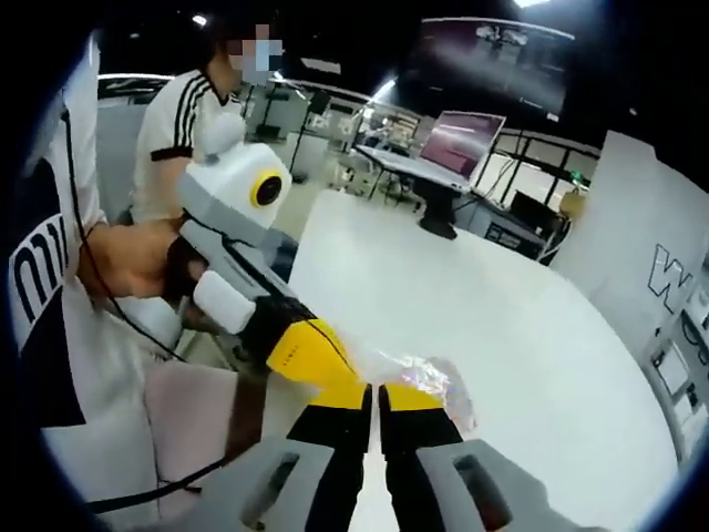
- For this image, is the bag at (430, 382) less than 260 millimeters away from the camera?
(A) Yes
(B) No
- (A) Yes
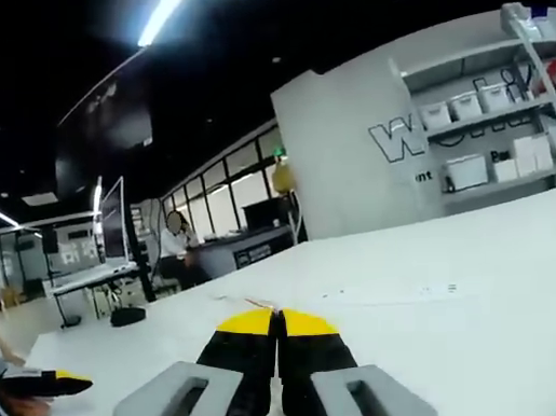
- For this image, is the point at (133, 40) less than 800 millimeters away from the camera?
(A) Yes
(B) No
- (B) No
